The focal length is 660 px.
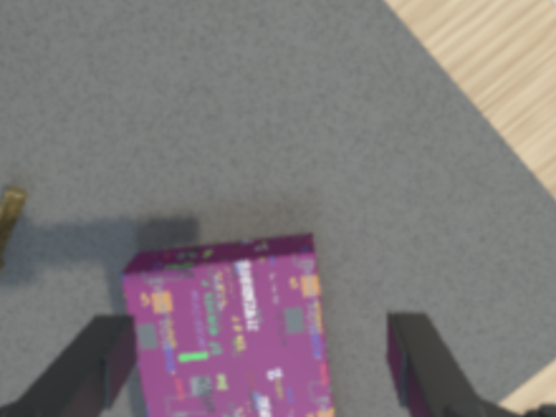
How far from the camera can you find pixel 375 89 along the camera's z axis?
294mm

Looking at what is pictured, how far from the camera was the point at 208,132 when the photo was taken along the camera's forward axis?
30.2cm

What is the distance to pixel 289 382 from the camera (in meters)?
0.30

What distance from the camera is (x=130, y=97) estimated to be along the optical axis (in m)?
0.30

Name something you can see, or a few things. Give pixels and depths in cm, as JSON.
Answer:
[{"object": "box", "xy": [238, 387], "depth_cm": 30.0}]

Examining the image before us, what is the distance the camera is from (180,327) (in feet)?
0.96

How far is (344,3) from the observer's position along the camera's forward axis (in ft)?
0.94
